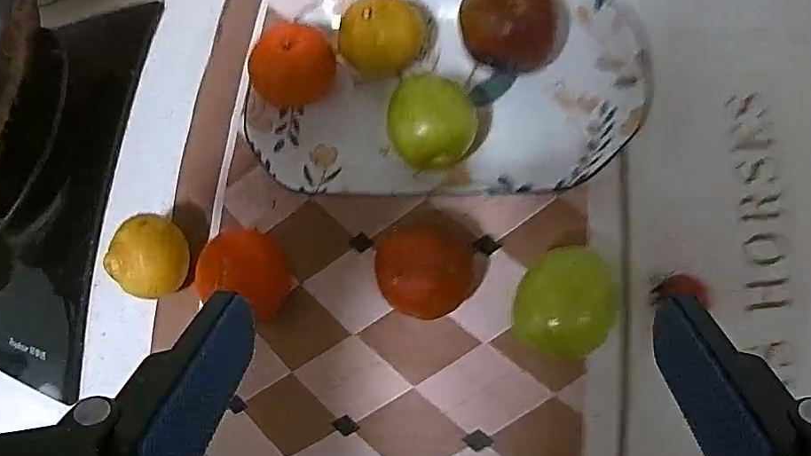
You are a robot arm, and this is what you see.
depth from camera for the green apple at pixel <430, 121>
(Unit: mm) The camera is 313 mm from the green apple at pixel <430, 121>.
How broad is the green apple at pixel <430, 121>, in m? 0.056 m
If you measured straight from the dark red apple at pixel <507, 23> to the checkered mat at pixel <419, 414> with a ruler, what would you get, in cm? It's about 24.1 cm.
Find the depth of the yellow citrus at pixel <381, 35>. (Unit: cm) Looks like 34.4 cm.
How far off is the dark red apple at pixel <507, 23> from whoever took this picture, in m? The depth is 0.321 m.
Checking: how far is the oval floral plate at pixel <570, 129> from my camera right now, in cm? Close to 34.0 cm.
